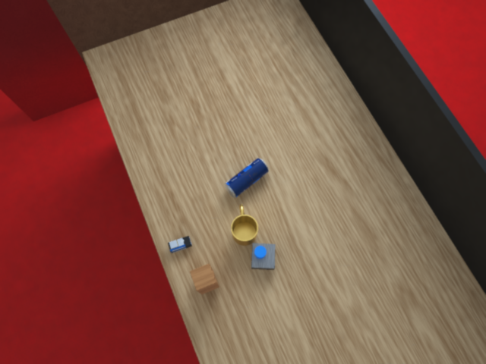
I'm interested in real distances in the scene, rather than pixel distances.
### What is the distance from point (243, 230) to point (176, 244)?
193 mm

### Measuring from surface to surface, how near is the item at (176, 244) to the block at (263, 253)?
170 mm

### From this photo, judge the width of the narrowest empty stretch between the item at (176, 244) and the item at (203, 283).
85 mm

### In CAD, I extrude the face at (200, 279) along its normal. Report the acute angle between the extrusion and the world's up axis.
0 degrees

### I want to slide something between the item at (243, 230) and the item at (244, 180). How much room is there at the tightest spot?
31 mm

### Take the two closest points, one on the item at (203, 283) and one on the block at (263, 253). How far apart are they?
100 mm

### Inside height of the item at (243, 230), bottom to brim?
70 mm

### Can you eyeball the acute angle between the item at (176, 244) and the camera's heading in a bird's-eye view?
71 degrees

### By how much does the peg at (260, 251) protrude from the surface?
27 mm

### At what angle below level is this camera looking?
70 degrees

